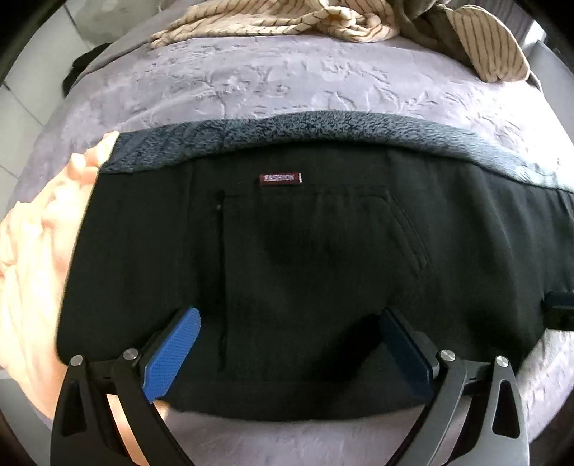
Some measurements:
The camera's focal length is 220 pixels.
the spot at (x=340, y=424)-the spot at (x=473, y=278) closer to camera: spot at (x=340, y=424)
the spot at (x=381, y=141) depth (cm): 11.7
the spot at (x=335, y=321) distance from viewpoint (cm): 9.4
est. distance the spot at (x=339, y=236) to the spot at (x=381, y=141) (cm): 6.9
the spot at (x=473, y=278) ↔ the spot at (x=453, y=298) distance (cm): 2.2
